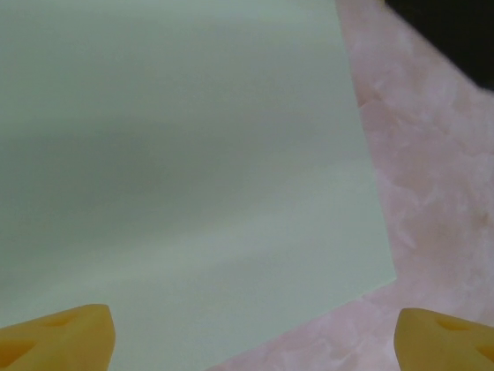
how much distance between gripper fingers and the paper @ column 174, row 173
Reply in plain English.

Distance is 3.0 inches.

